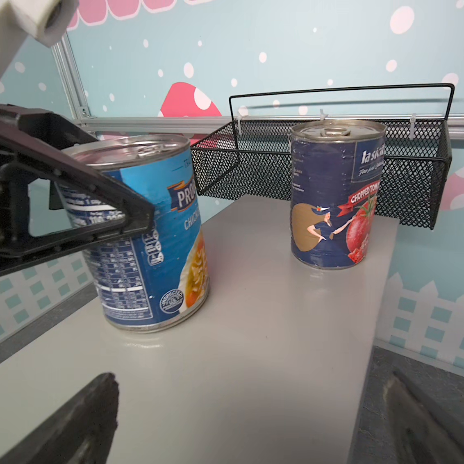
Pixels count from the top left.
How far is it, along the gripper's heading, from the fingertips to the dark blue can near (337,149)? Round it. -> 5 in
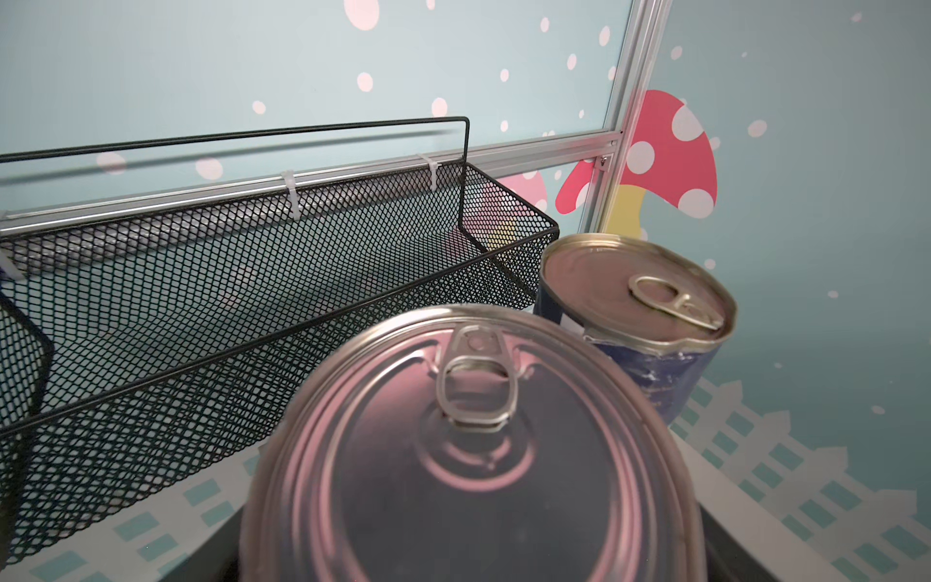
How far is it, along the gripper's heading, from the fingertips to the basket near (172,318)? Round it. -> 7 in
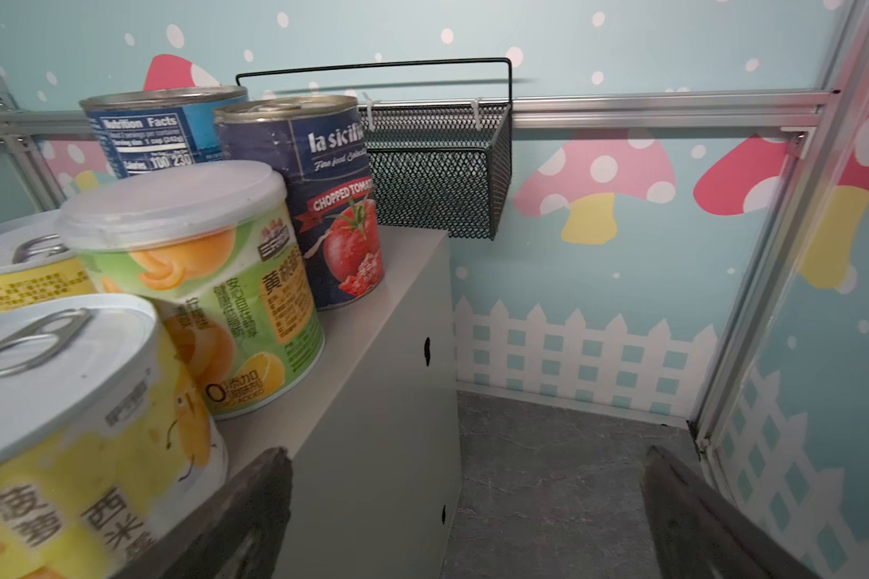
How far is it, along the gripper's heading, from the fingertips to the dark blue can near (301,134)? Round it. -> 5 in
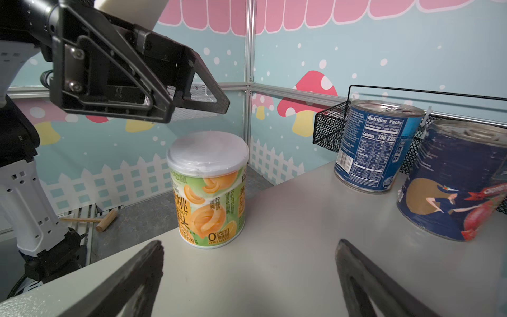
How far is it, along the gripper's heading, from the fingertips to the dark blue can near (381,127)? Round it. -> 6 in
